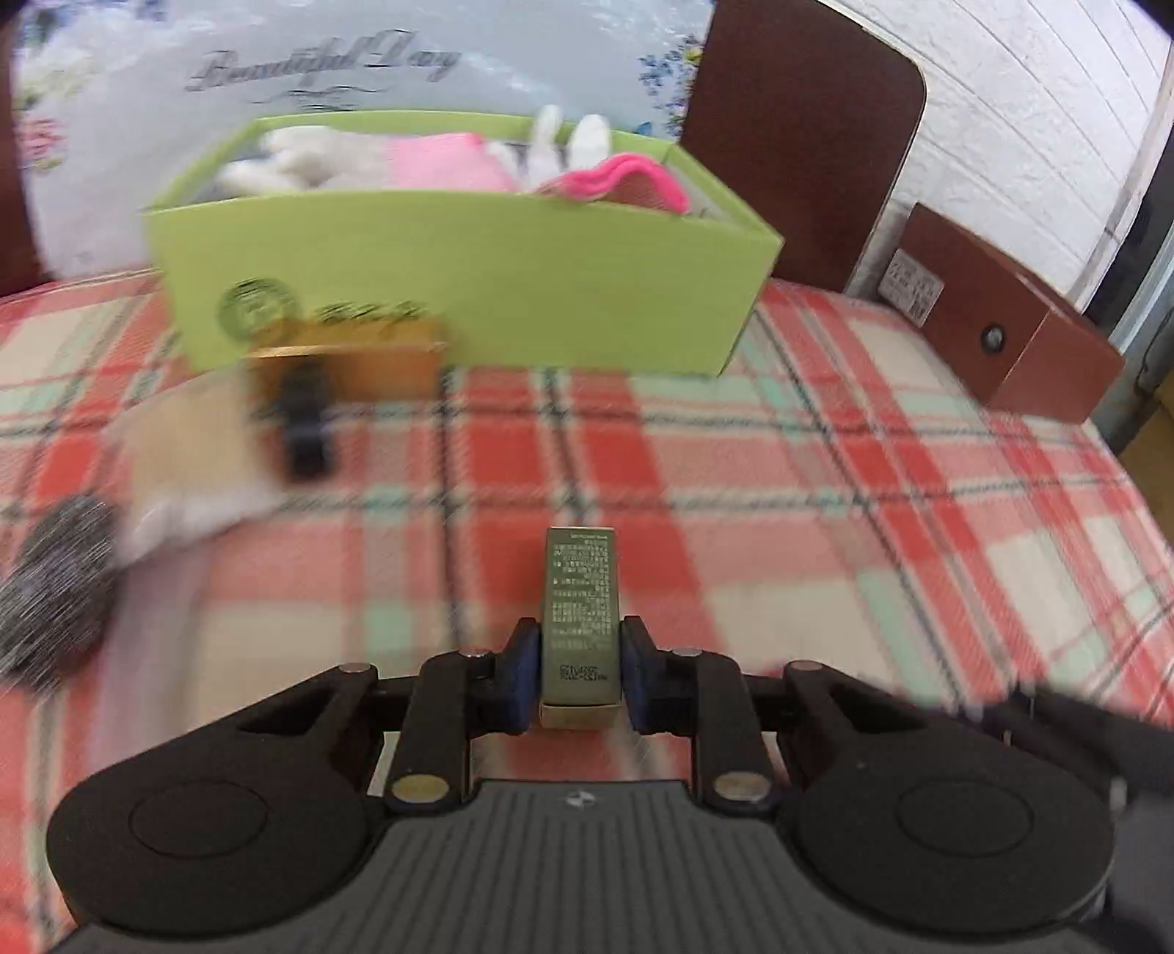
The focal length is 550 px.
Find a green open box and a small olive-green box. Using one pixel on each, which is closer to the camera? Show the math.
Green open box: pixel (461, 285), depth ≈ 20.8 cm
Small olive-green box: pixel (581, 622), depth ≈ 13.6 cm
Depths: 13.6 < 20.8
Closer to the camera: small olive-green box
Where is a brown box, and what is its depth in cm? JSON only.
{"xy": [1005, 321], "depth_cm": 32.1}
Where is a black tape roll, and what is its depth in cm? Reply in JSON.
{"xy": [306, 426], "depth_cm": 17.2}
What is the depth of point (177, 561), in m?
0.148
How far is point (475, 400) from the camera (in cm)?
23.3
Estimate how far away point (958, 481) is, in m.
0.290
